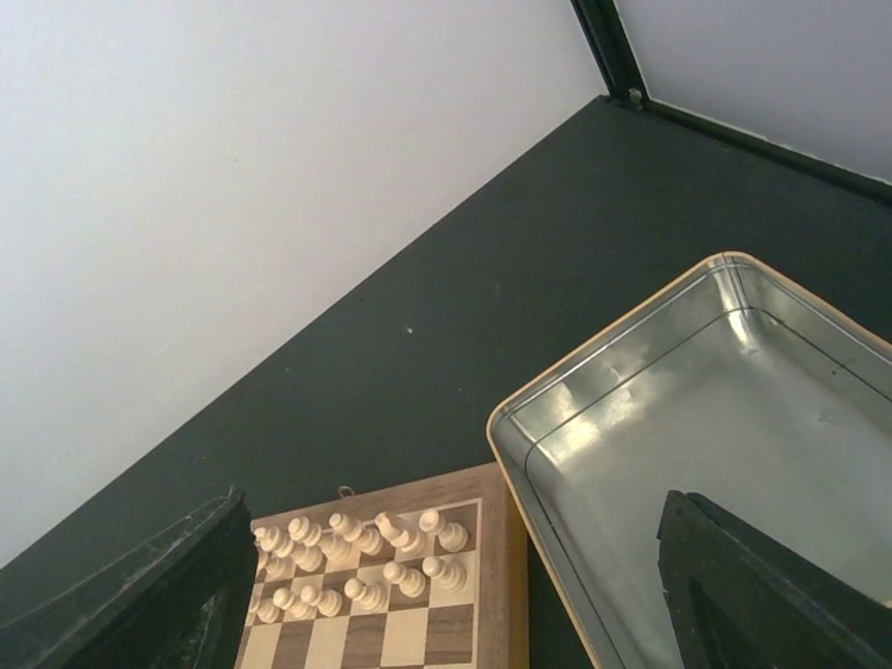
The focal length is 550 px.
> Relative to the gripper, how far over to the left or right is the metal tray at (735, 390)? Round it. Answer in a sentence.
I'd say 0.17 m right.
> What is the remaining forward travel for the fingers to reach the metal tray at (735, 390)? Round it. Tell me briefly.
About 0.20 m.
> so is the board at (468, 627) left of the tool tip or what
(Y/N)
N.
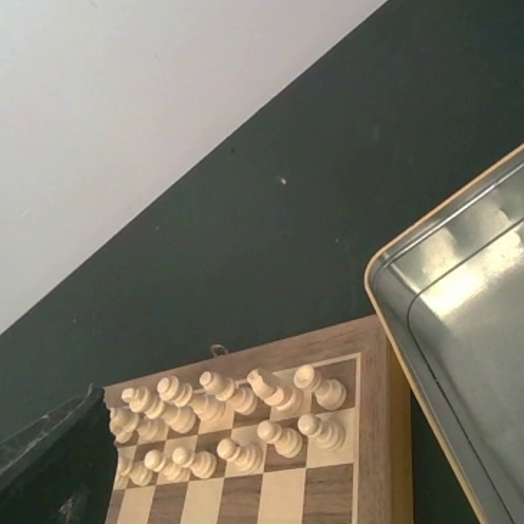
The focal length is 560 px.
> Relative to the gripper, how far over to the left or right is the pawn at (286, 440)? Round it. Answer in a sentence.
I'd say 0.02 m left.
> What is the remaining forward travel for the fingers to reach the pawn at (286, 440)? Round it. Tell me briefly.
About 0.16 m.
